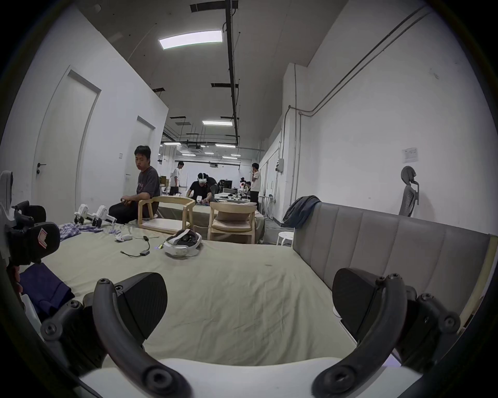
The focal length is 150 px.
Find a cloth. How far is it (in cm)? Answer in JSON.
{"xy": [298, 212], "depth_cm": 87.1}
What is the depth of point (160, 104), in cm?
291.6
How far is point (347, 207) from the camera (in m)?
0.530
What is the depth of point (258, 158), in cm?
747.5
